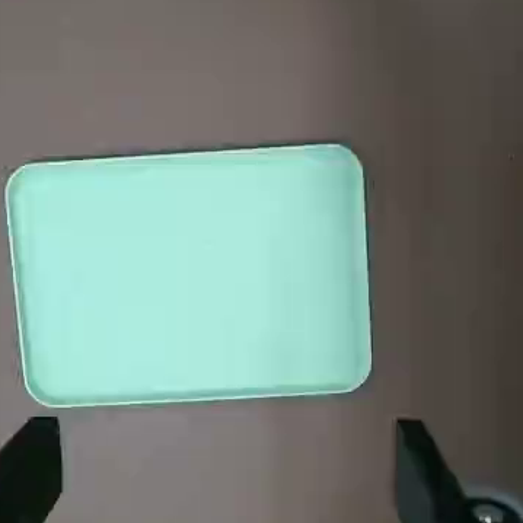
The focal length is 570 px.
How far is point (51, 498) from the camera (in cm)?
13.5
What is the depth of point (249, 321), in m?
0.620
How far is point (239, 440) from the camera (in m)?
0.633
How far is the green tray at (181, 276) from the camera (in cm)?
62.3
